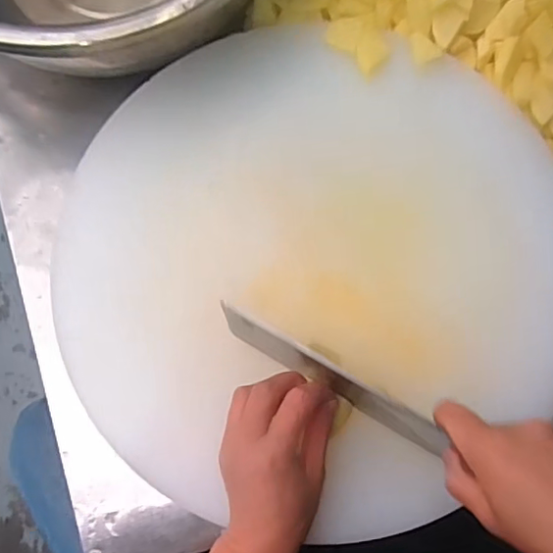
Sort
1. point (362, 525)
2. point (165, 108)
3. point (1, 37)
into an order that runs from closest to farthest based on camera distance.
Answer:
point (362, 525) → point (1, 37) → point (165, 108)

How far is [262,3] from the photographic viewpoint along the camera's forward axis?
1.802 feet

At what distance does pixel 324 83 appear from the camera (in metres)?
0.515

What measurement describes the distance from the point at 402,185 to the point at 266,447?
0.875 ft

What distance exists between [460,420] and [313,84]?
1.065 ft

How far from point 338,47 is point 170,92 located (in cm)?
15.2

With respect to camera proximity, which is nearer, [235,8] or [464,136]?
[464,136]

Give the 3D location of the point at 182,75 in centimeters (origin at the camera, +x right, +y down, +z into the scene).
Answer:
(-7.6, -16.2, 50.0)

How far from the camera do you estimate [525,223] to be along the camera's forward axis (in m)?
0.471

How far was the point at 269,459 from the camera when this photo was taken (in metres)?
0.345

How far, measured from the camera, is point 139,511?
460 millimetres

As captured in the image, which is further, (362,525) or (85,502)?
(85,502)

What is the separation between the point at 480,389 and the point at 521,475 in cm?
13.6

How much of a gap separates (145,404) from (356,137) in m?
0.291

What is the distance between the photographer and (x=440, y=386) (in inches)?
16.47

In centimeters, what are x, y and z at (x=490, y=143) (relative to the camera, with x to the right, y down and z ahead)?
(18.5, -11.0, 49.2)

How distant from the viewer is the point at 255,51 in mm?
511

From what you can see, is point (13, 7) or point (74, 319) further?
point (13, 7)

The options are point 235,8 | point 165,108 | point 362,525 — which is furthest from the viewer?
point 235,8

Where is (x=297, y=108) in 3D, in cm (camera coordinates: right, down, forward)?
(2.0, -14.0, 51.0)

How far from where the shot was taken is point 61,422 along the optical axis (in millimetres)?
487

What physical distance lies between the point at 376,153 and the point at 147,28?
0.668ft

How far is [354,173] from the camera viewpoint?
50.2cm
